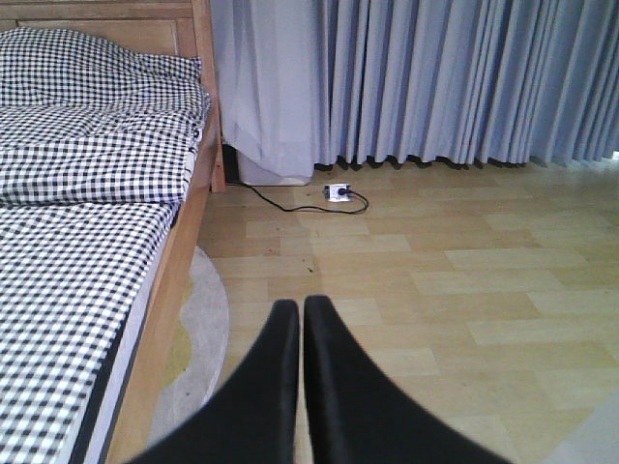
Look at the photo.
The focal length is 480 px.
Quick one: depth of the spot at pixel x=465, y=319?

About 1.48 m.

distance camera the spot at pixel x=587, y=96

2.27 m or so.

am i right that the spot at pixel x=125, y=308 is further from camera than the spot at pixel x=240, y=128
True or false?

false

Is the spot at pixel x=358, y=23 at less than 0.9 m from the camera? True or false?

false

